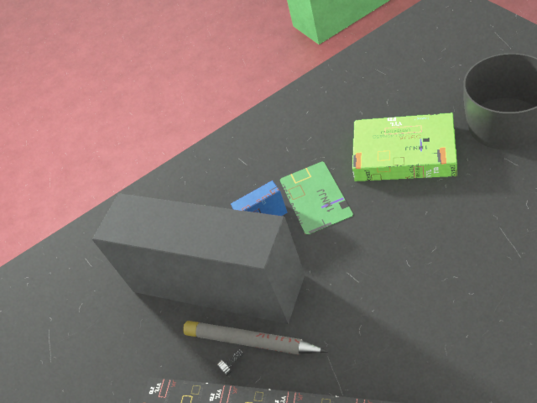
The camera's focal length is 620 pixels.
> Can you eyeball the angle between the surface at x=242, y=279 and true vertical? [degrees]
0 degrees
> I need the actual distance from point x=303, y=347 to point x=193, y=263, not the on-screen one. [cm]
12 centimetres
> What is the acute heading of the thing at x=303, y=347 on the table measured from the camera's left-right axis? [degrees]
16 degrees
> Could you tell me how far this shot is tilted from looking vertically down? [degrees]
40 degrees
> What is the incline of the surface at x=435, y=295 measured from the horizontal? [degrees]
0 degrees
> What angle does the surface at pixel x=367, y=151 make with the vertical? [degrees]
90 degrees
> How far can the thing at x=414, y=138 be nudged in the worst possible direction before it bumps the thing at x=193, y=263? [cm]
12 centimetres
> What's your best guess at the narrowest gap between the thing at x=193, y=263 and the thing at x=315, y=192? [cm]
5 centimetres
